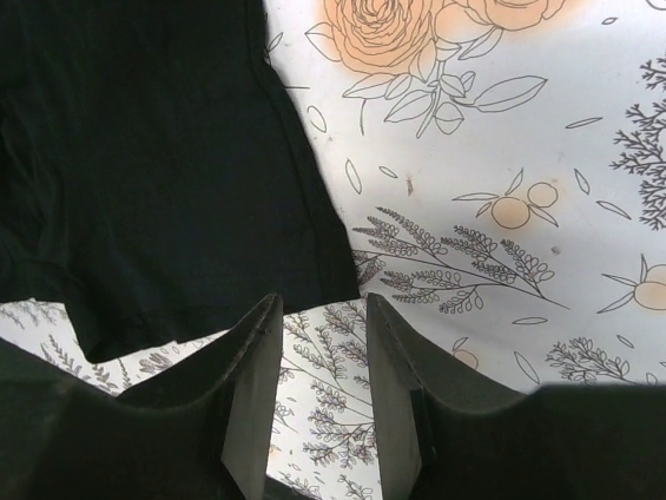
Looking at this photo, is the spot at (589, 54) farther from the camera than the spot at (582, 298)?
no
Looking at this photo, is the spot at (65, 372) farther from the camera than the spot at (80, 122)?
yes
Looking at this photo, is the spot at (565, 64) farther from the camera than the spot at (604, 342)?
no
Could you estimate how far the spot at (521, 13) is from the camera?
5.0 inches
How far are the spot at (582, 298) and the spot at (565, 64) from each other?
2.8 inches
